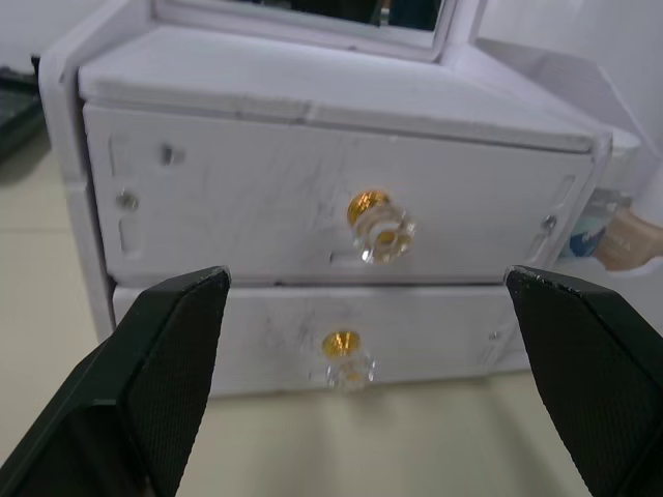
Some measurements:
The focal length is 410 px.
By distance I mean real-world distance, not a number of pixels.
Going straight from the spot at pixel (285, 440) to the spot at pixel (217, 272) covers 87 millimetres.
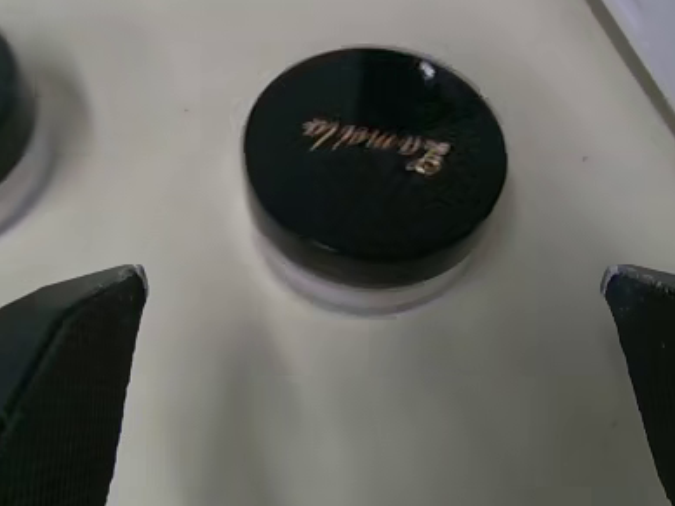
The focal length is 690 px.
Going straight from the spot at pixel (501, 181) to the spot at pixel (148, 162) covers 79 millimetres.
